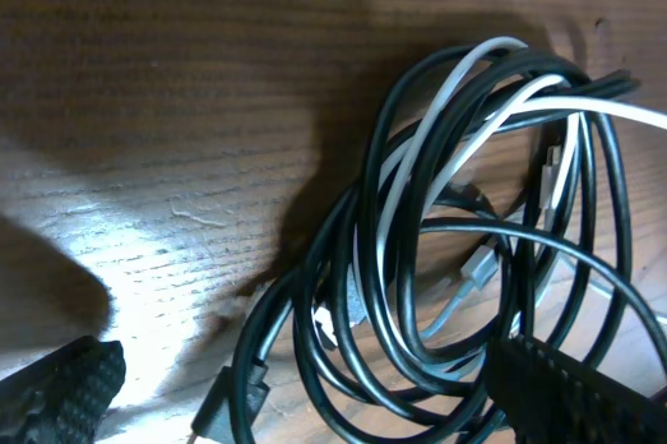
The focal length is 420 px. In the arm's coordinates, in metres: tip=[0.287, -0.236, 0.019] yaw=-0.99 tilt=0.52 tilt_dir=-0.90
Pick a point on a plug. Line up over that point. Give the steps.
Plug: at (211, 422)
Going straight down, the gripper lands at: (267, 315)
Gap right in the picture: about -0.020 m
Gap up in the picture: about -0.023 m
Picture right, in the arm's axes = (cos(yaw), sin(yaw)) = (cos(-0.99), sin(-0.99)) = (0.549, -0.836)
Picture up, in the arm's axes = (-sin(yaw), cos(yaw)) = (0.836, 0.549)
Move = gap right * picture right + gap up * picture up = -0.020 * (0.549, -0.836) + (-0.023) * (0.836, 0.549) = (-0.030, 0.004) m
New position = tip + move = (0.287, -0.236) + (-0.030, 0.004) = (0.257, -0.232) m
Length of the move = sqrt((-0.030)^2 + 0.004^2) = 0.030 m
Already lined up (within 0.02 m)? 0.030 >= 0.02, so no
